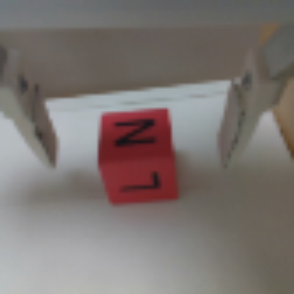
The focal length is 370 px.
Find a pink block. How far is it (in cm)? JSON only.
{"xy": [141, 159], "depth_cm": 15.4}
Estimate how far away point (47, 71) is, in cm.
32.1
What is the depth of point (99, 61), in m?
0.318
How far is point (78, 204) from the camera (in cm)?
18.0
